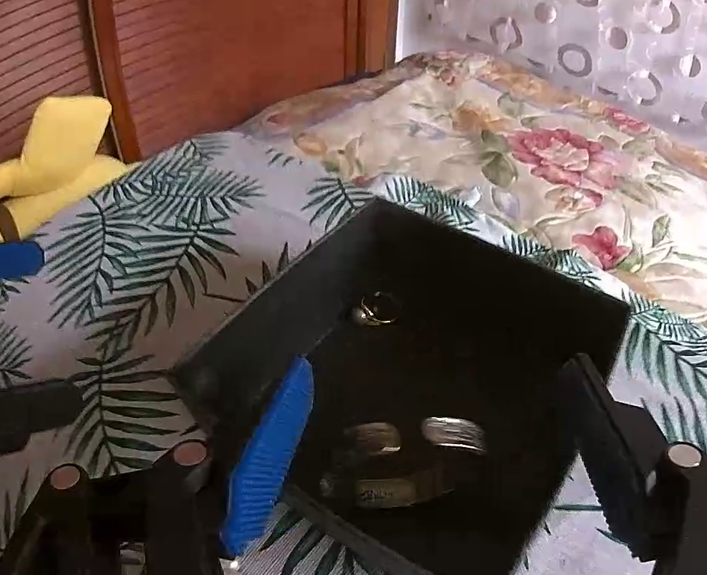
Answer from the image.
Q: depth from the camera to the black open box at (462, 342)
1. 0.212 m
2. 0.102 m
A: 1
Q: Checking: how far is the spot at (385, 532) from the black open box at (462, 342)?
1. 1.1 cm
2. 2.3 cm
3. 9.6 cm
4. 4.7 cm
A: 3
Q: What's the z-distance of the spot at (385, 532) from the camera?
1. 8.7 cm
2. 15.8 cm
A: 2
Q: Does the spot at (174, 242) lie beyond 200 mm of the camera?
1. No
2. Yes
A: 2
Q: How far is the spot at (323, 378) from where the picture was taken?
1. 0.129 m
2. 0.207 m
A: 2
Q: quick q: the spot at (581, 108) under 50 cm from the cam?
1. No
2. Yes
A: 1
